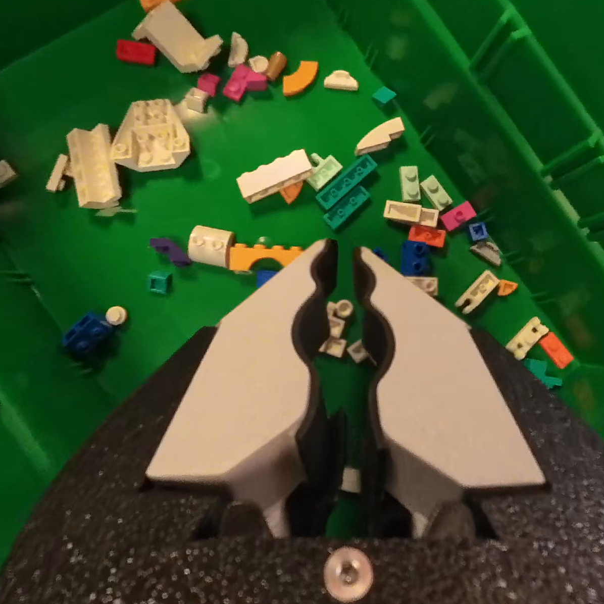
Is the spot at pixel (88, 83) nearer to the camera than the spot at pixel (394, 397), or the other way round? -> the spot at pixel (394, 397)
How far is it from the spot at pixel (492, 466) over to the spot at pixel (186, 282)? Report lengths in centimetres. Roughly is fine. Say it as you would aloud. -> fifteen centimetres
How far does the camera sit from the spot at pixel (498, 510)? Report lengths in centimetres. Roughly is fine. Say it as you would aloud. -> six centimetres
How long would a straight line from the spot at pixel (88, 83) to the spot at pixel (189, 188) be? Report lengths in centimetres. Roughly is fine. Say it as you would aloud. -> seven centimetres
